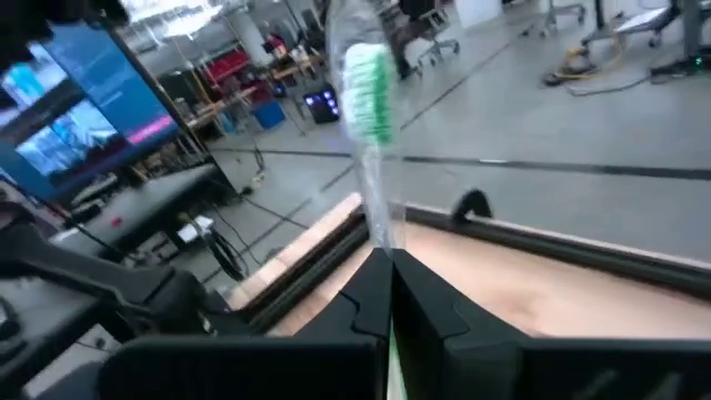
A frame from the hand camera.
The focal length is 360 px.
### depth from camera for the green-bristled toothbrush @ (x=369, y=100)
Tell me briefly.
Around 0.11 m.

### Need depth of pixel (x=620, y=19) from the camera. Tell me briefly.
I'd say 3.10 m.

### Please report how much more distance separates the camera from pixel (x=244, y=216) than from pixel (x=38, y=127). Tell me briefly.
That's about 2.54 m.

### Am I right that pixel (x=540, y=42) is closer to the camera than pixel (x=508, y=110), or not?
No.

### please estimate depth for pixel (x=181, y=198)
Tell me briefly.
0.96 m.

